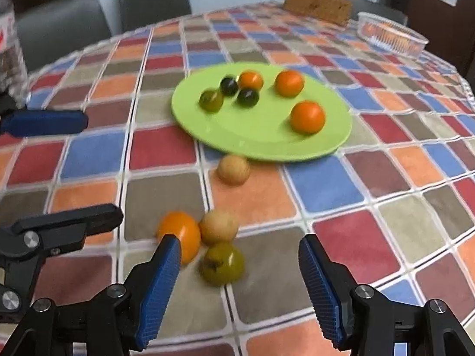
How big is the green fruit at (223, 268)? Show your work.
Physical span ~ 2.7 cm
Endpoints: (211, 246), (231, 283)
Span in the image = sqrt((231 - 211)**2 + (283 - 246)**2) = 42 px
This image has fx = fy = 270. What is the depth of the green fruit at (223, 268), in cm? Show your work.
Depth = focal length * physical span / span in the image = 270 * 2.7 / 42 = 17.4 cm
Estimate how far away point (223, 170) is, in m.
0.231
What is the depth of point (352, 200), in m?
0.238
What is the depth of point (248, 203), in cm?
22.7
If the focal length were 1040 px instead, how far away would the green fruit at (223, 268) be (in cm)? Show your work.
Depth = focal length * physical span / span in the image = 1040 * 2.7 / 42 = 66.9 cm
